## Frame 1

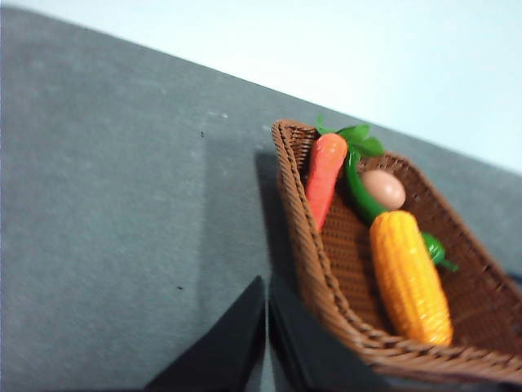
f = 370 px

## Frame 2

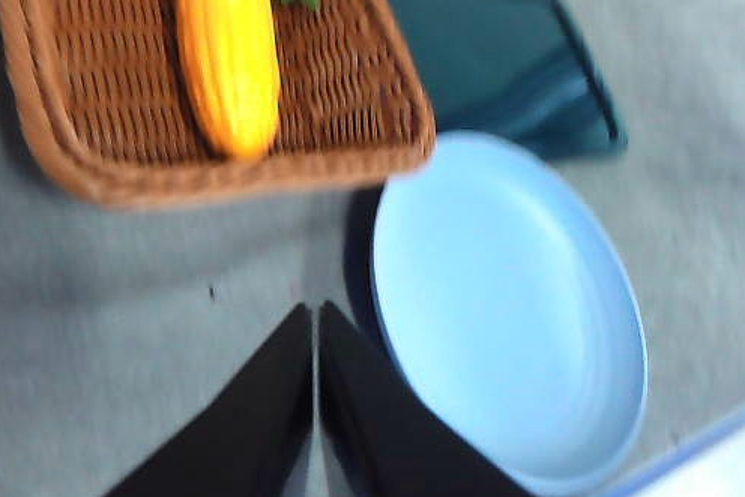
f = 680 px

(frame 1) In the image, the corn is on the right.
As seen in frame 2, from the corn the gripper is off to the right.
